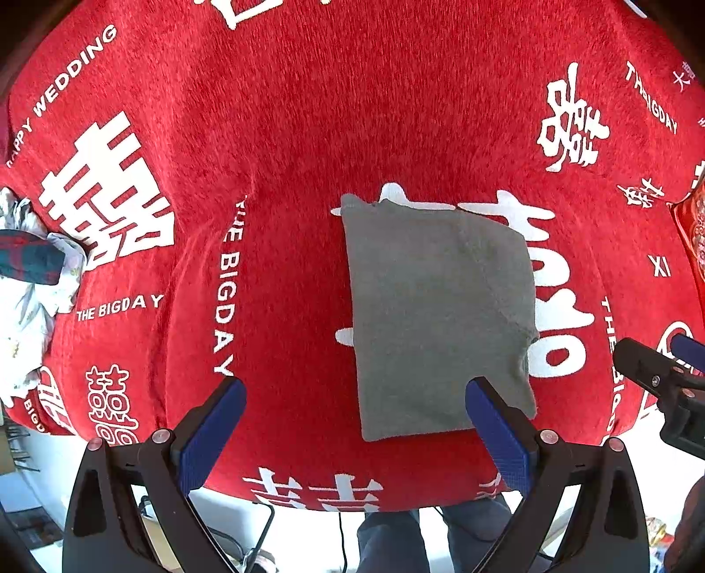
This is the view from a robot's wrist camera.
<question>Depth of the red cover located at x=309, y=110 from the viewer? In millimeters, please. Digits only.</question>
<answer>272</answer>
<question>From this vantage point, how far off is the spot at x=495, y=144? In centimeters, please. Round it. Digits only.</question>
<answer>31</answer>
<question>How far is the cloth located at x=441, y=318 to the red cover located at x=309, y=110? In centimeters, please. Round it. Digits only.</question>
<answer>29</answer>
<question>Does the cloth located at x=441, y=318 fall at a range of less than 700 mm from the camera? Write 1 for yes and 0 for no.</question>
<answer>1</answer>
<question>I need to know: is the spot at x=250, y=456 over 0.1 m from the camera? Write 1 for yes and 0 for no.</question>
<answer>1</answer>
